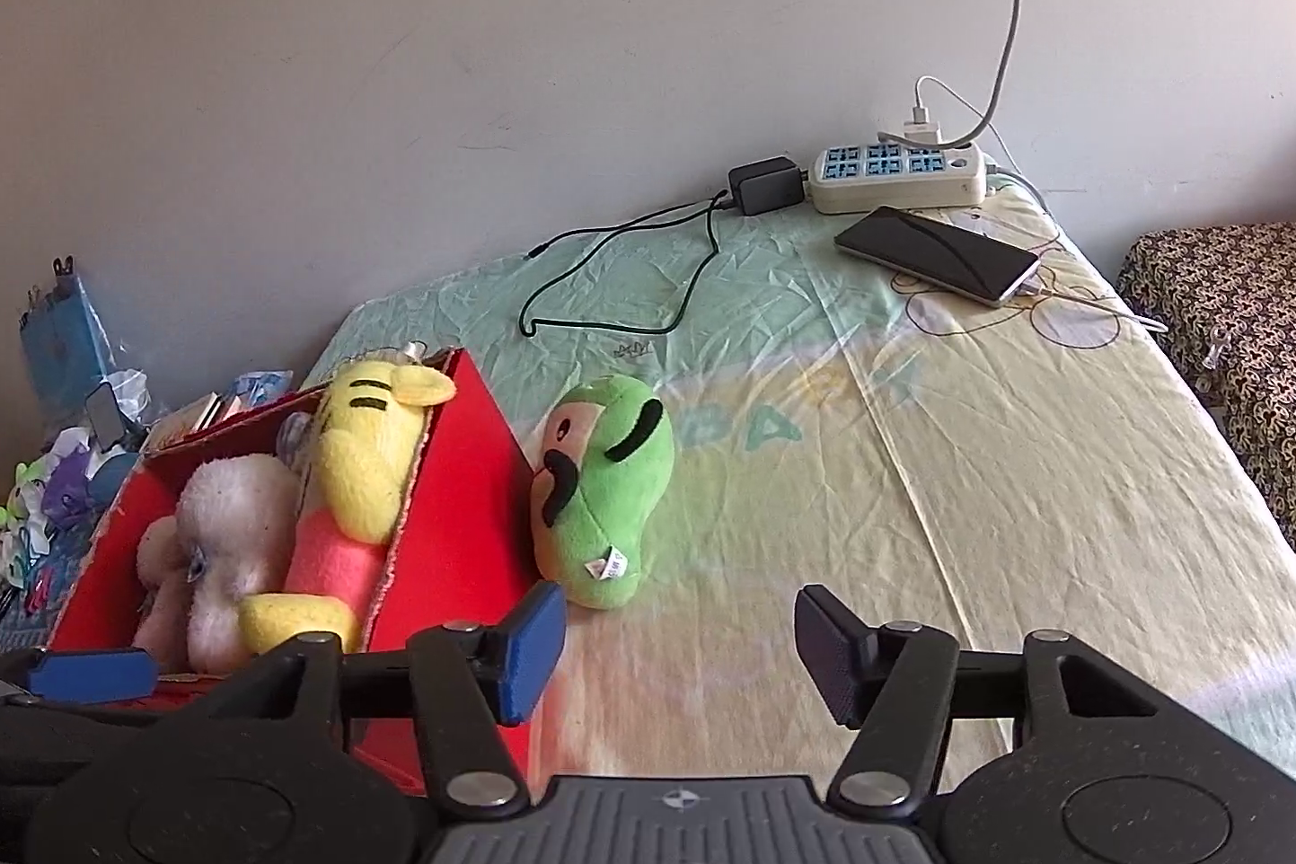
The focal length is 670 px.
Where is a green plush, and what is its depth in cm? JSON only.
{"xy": [606, 491], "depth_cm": 33.5}
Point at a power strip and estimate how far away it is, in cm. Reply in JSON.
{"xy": [896, 176], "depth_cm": 55.6}
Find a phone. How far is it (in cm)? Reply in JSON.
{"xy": [938, 254], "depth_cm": 49.0}
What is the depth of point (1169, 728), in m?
0.056
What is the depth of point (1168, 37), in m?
0.519
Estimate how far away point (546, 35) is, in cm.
56.6
